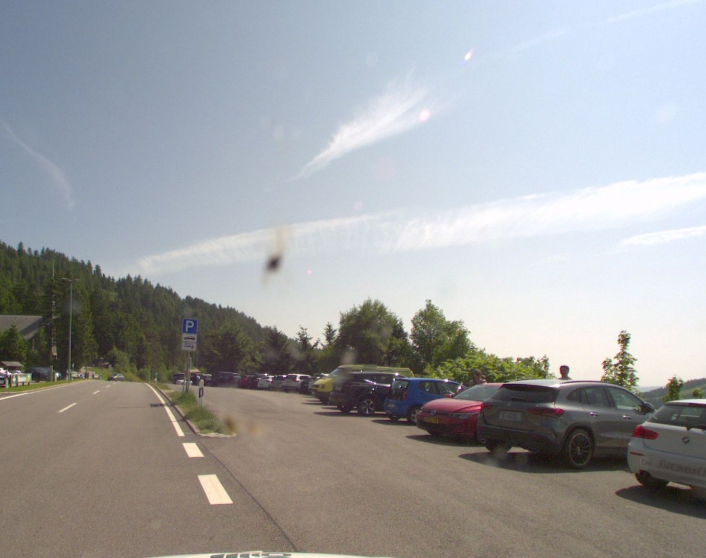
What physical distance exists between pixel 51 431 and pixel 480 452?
9.29m

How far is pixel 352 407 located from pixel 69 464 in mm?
13708

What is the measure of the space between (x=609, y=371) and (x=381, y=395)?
32.7 feet

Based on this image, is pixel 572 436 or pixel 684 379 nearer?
pixel 572 436

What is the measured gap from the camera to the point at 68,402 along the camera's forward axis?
18.2m

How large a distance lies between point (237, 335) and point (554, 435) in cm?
6447

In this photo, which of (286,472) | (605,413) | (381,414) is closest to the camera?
(286,472)

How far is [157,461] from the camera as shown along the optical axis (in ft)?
23.8

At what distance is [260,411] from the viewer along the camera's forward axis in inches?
705

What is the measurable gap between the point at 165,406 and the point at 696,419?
15.3 meters

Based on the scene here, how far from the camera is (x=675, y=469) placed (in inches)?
295

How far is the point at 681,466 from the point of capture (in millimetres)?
7460

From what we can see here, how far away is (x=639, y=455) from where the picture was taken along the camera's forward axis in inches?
310

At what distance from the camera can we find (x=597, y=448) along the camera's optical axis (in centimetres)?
999

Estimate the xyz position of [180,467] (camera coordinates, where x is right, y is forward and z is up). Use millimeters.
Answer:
(-2488, 6742, -2668)

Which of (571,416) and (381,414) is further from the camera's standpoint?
(381,414)

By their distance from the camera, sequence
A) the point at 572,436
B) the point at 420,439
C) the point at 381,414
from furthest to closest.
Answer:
1. the point at 381,414
2. the point at 420,439
3. the point at 572,436

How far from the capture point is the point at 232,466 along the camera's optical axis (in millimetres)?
7124

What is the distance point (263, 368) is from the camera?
62022 mm

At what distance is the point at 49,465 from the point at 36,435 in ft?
11.8

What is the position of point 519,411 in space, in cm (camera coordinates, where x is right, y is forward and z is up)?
(299, 997, -244)

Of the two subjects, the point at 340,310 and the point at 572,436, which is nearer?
the point at 572,436

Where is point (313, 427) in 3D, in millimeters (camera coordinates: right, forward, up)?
(-1063, 13385, -3910)
